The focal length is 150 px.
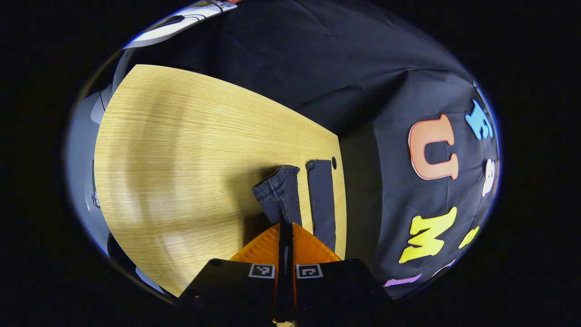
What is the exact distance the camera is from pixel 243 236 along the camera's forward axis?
0.170 meters

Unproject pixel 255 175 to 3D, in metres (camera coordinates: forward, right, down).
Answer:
(0.208, -0.049, 0.015)

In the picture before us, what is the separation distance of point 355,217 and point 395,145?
1.288 feet

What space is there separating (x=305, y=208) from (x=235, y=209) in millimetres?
176

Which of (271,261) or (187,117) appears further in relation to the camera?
(187,117)

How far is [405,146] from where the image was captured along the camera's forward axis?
441 millimetres

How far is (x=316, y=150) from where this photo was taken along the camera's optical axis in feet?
1.313

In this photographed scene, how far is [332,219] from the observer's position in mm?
418

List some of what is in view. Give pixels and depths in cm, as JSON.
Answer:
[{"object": "table", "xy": [181, 150], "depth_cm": 12.2}]

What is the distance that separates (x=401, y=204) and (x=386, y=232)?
0.521 feet

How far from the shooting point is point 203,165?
0.143m

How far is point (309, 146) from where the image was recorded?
36.8 centimetres

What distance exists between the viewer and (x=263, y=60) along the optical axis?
0.400m

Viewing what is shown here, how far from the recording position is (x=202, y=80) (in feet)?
0.445

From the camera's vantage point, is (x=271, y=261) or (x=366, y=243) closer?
(x=271, y=261)

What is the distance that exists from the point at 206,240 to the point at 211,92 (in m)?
0.210

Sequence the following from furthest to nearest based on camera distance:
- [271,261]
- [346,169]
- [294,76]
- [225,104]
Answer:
1. [346,169]
2. [294,76]
3. [225,104]
4. [271,261]

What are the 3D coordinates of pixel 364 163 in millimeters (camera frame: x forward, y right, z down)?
(544, 312, -12)
